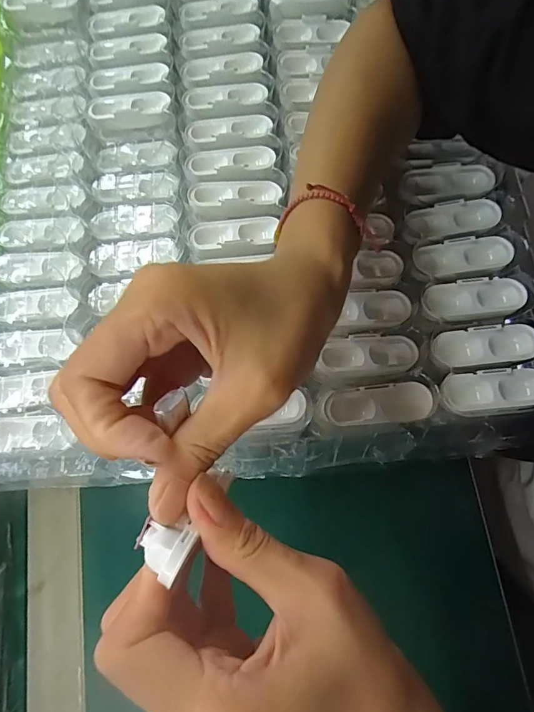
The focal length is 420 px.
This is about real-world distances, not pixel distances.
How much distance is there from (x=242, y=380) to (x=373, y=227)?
21.3 cm

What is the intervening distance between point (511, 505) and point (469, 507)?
0.319 ft

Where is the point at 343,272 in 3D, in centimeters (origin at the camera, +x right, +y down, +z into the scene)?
(3.4, -3.7, 18.9)

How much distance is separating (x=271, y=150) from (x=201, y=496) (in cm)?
27.1

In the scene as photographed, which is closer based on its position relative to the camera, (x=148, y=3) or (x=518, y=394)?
(x=518, y=394)

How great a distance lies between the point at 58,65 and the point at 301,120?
0.733ft

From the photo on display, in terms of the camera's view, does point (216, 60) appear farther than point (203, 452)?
Yes

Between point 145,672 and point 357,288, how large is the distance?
0.239 m

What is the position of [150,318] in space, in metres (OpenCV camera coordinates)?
(-0.039, -0.012, 0.138)

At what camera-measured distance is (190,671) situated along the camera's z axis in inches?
4.84

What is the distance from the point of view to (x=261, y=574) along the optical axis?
0.469 feet

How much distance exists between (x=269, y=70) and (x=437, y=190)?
0.551 feet

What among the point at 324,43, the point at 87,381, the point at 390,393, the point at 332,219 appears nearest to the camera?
the point at 87,381

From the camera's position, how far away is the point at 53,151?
1.123ft

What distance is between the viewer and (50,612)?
295 millimetres

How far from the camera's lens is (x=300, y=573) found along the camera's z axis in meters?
0.142

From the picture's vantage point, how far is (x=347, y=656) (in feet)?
0.441

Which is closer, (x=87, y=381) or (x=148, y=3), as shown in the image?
(x=87, y=381)

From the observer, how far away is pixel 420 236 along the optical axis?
298 millimetres

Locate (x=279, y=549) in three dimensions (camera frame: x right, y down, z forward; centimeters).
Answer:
(0.4, 7.0, 14.7)

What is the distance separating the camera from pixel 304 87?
0.344 m

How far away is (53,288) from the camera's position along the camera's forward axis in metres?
0.305

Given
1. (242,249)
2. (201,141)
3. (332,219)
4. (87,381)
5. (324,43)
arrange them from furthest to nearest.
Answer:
(324,43)
(201,141)
(242,249)
(332,219)
(87,381)
